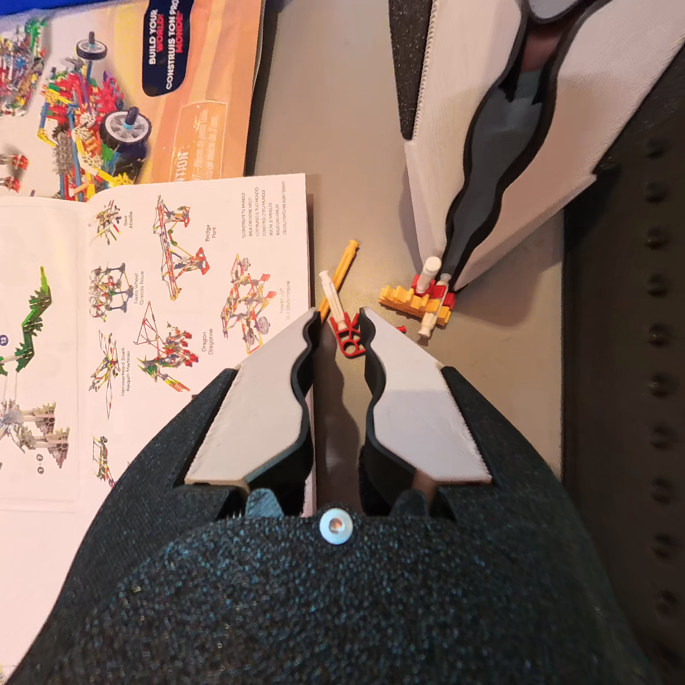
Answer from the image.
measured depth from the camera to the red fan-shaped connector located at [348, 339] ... 15.5 centimeters
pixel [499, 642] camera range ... 3.9 centimeters
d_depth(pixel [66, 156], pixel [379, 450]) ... 12.2 centimeters
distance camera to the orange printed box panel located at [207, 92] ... 16.6 centimeters
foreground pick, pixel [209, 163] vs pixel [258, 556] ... Pixel [258, 556]
